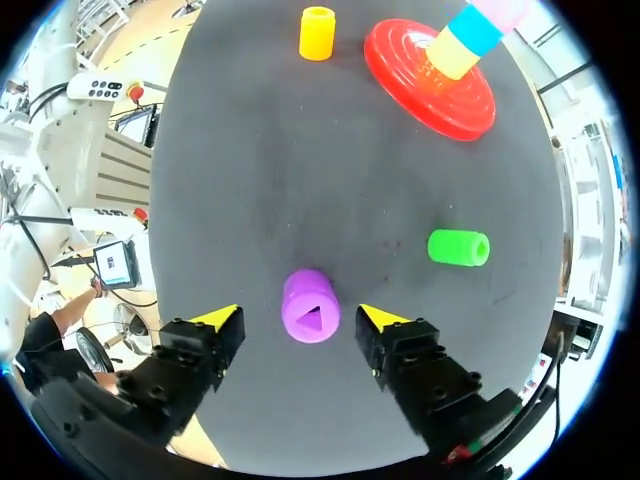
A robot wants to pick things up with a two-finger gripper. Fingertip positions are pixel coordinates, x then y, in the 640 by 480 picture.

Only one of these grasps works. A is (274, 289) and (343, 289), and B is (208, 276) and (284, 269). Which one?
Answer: A

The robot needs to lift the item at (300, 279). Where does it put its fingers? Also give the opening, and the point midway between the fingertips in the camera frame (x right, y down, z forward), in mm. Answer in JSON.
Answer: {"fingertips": [[269, 304], [349, 295]], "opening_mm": 53, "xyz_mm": [1, 43, 132]}

